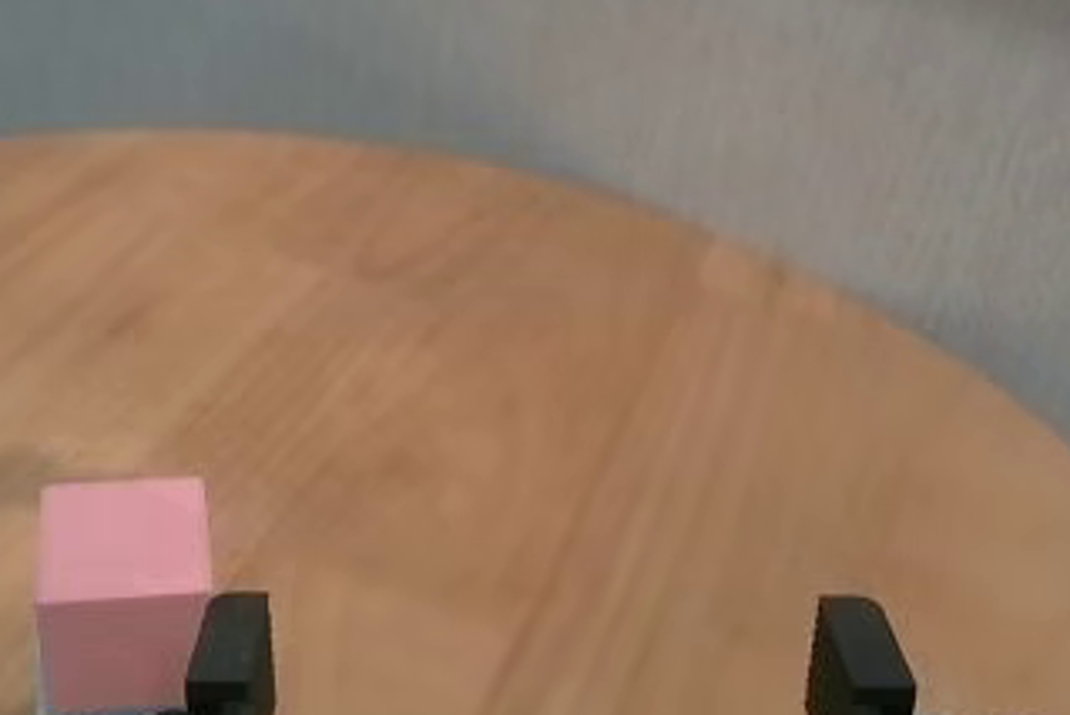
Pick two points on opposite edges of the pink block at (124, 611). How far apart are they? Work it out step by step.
Real size ~ 4.1 cm
Endpoints: (124, 481), (124, 706)
Apparent size = 706 - 481 = 225 px
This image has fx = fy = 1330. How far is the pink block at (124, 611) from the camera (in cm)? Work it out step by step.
Depth = focal length * real size / apparent size = 1330 * 4.1 / 225 = 24.2 cm
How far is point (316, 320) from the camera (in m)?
0.461
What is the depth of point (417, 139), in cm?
62.2
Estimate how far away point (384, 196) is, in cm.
53.9
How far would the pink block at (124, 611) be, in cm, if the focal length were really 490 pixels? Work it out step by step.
Depth = focal length * real size / apparent size = 490 * 4.1 / 225 = 8.9 cm
